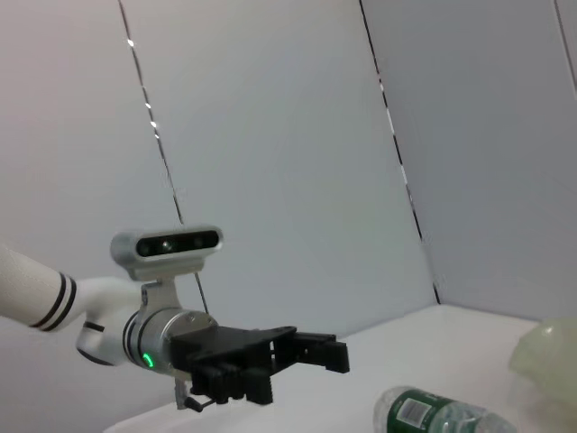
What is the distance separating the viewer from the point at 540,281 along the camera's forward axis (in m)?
0.735

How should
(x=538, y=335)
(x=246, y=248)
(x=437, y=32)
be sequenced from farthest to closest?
(x=246, y=248) → (x=437, y=32) → (x=538, y=335)

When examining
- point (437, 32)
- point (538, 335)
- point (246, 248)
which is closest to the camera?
point (538, 335)

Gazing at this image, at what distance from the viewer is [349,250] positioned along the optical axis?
3.152 ft

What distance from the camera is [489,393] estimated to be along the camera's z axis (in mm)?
588

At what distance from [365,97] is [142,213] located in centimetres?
43.3

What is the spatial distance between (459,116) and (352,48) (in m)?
0.265

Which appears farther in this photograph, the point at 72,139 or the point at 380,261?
the point at 380,261

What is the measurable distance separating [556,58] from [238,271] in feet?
1.828

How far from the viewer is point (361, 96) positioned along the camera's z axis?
3.181 feet

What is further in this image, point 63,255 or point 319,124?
point 319,124

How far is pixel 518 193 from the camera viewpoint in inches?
28.59

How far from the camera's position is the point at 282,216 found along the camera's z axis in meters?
0.933

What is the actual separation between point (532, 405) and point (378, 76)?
24.53 inches

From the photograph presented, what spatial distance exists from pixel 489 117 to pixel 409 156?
8.73 inches

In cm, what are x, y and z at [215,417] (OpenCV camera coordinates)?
(-10.4, 26.5, 73.1)

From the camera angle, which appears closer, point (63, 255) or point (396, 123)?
point (63, 255)

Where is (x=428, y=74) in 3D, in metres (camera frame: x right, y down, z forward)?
(0.205, -0.219, 0.840)

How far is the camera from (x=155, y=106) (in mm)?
884

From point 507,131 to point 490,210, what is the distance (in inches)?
4.95

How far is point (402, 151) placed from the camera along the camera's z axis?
970mm

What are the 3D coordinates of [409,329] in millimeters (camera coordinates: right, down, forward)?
(187, 181, 887)

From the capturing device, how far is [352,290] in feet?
3.155
